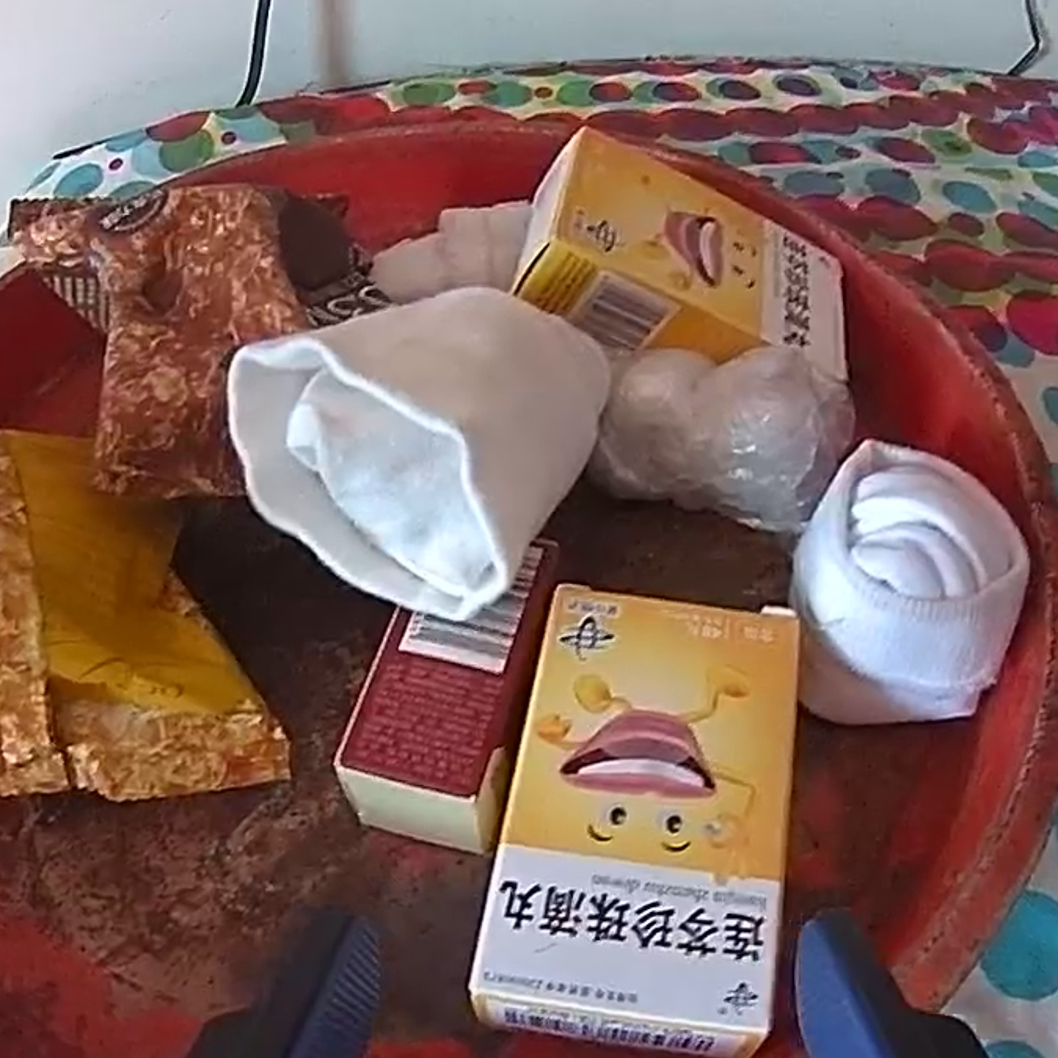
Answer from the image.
The width across the yellow box seen at (630,917) works out to 5.0 cm.
Seen from the camera, the white cloth seen at (412,443) lies at a depth of 16.7 cm.
